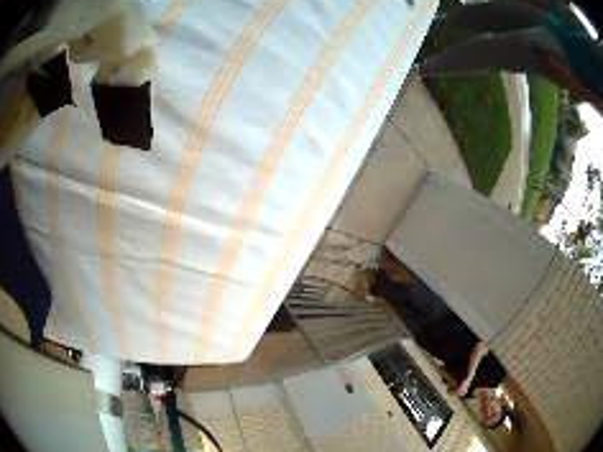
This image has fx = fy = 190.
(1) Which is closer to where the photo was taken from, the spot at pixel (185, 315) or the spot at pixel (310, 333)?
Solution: spot at pixel (185, 315)
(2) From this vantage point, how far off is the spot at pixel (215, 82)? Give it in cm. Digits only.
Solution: 11.3
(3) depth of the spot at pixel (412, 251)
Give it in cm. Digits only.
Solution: 141.2
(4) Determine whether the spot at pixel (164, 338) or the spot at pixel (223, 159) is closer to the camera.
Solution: spot at pixel (223, 159)
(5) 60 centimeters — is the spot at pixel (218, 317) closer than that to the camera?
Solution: yes
